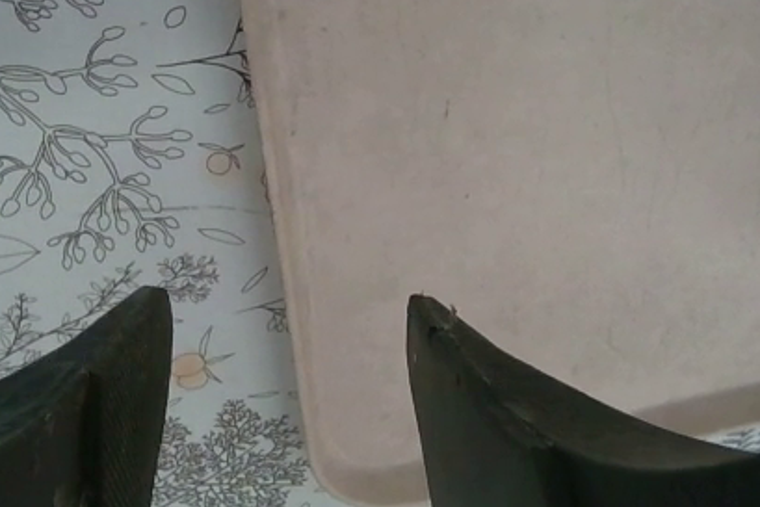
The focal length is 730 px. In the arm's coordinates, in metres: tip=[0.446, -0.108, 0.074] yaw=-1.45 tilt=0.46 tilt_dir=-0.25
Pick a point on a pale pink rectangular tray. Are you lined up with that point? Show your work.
Pale pink rectangular tray: at (562, 8)
Spot straight below the gripper: (250, 185)
Error right in the image ≈ 0.085 m
Error up in the image ≈ 0.046 m
Image right, in the arm's axes = (cos(yaw), sin(yaw)) = (cos(-1.45), sin(-1.45)) = (0.121, -0.993)
Image up, in the arm's axes = (-sin(yaw), cos(yaw)) = (0.993, 0.121)
Move = error right * image right + error up * image up = 0.085 * (0.121, -0.993) + 0.046 * (0.993, 0.121) = (0.056, -0.079) m
Target = tip + move = (0.446, -0.108) + (0.056, -0.079) = (0.502, -0.187) m
Distance to move = sqrt(0.056^2 + (-0.079)^2) = 0.097 m
Lined up (within 0.02 m)? 0.097 >= 0.02, so no
